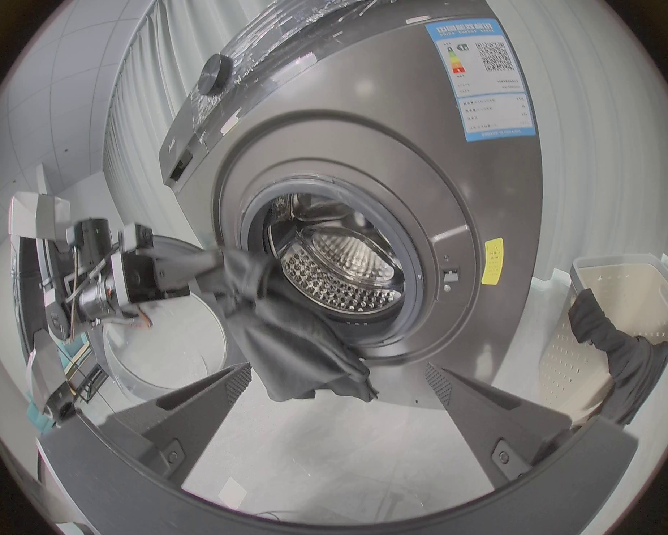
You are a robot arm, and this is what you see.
Given pixel (x=315, y=189) and pixel (x=184, y=162), return the one closer to the camera.
A) pixel (x=184, y=162)
B) pixel (x=315, y=189)
B
From where the camera stands, is pixel (x=264, y=221) or pixel (x=350, y=273) closer?
A) pixel (x=264, y=221)
B) pixel (x=350, y=273)
A
Estimate the distance between the camera and pixel (x=297, y=153).
A) 19.9 cm
B) 28.7 cm
C) 41.5 cm
D) 13.7 cm
A
distance camera pixel (x=407, y=325)
A) 18.2 cm
B) 26.6 cm
B
